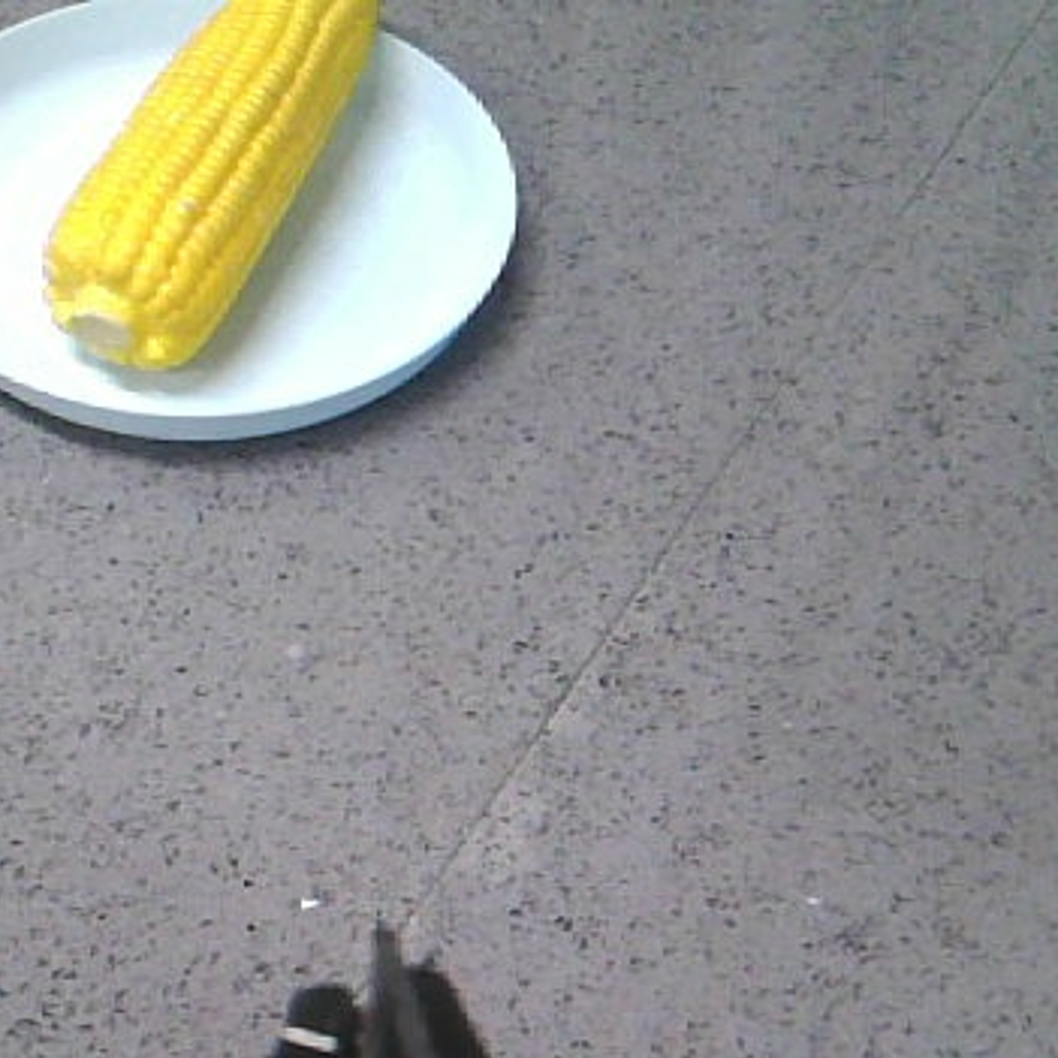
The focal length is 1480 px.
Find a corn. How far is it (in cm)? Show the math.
Location: (164, 233)
Edges: (134, 117), (284, 207)
Size in the image = √((284 - 134)² + (207 - 117)²) = 175 px
Actual size ≈ 4.6 cm
Depth = focal length × actual size / size in the image = 1480 × 4.6 / 175 = 38.9 cm
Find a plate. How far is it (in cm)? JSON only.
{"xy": [393, 242], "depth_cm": 44.6}
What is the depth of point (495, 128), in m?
0.484
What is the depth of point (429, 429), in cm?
41.0
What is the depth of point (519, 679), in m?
0.366
